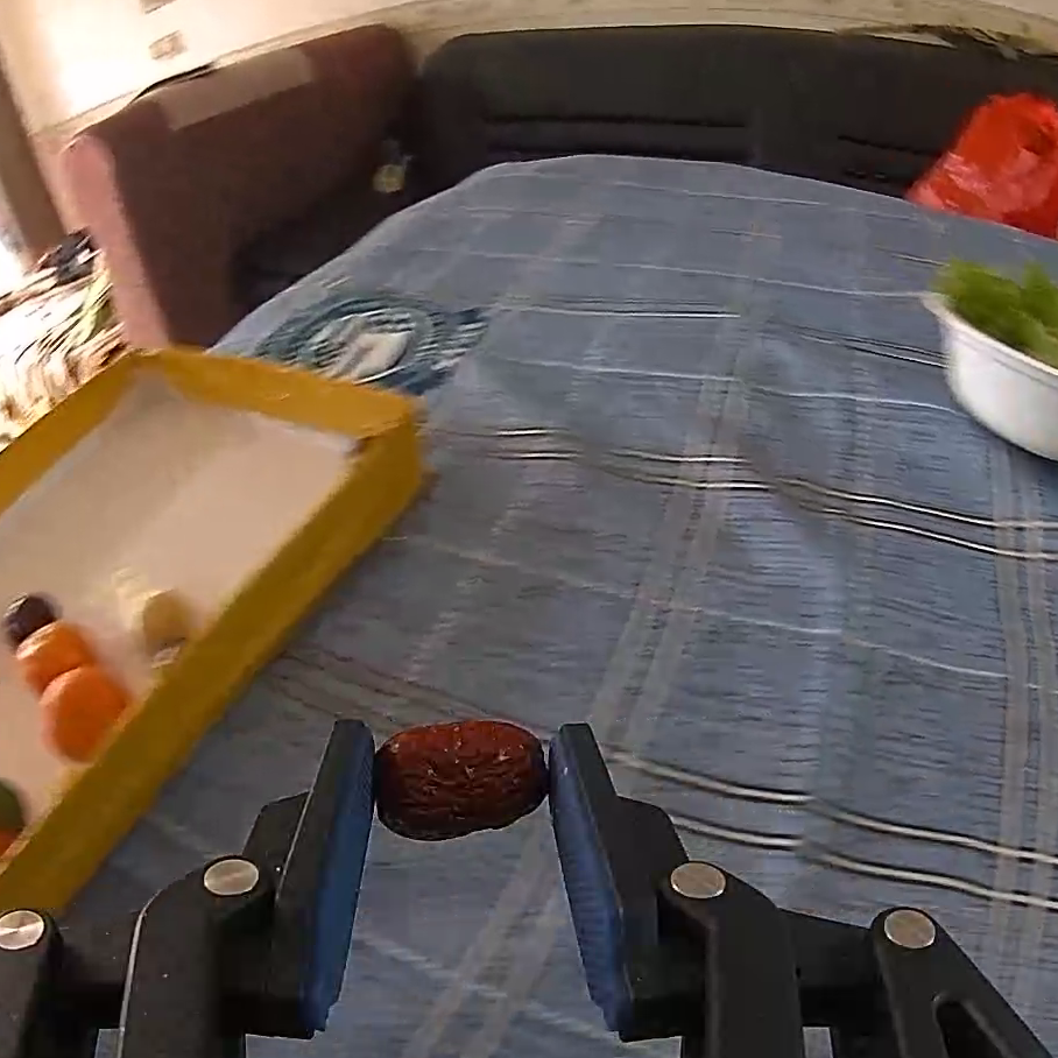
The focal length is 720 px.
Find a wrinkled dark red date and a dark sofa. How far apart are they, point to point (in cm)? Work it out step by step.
Wrinkled dark red date: pixel (460, 781), depth ≈ 11.6 cm
Dark sofa: pixel (699, 91), depth ≈ 118.8 cm
Gap in the image plane ≈ 111.2 cm
Depth gap = 118.8 − 11.6 = 107.2 cm
Straight-line distance = √(gap in the image plane² + depth gap²) = √(111.2² + 107.2²) = 154.5 cm
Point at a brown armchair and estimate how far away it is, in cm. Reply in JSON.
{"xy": [233, 149], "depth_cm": 127.0}
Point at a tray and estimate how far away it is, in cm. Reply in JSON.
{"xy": [280, 388], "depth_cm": 37.5}
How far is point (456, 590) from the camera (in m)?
0.293
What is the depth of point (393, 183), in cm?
151.2
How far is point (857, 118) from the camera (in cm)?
103.8
